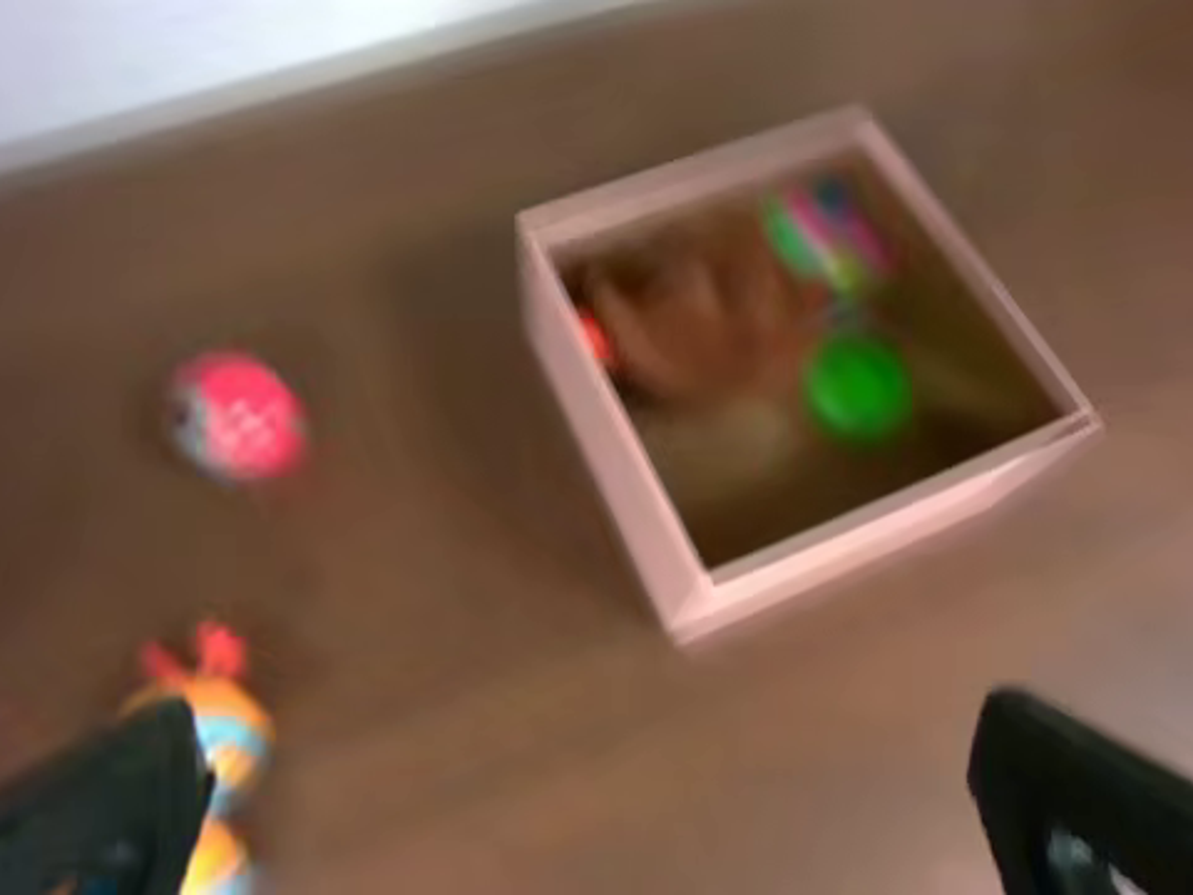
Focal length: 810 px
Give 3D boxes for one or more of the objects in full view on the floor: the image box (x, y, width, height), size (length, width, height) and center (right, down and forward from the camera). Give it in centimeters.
- pink box: [517, 109, 584, 532], [20.5, 20.2, 10.1], [8.8, -3.6, 40.3] cm

